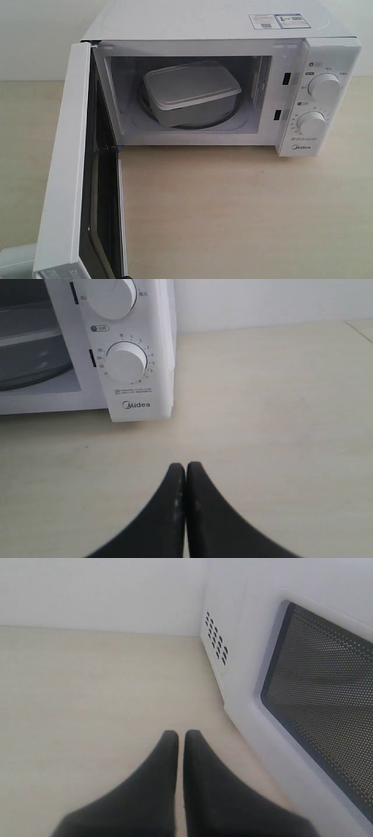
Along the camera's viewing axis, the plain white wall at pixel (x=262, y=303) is 24.1 inches out.
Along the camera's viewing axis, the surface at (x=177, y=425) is 15.7 inches out.
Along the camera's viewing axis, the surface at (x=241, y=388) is 18.1 inches out.
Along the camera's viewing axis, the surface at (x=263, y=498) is 11.6 inches out.
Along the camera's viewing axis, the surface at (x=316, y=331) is 23.8 inches out.
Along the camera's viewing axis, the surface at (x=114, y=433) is 15.6 inches out.
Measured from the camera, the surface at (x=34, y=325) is 17.0 inches away.
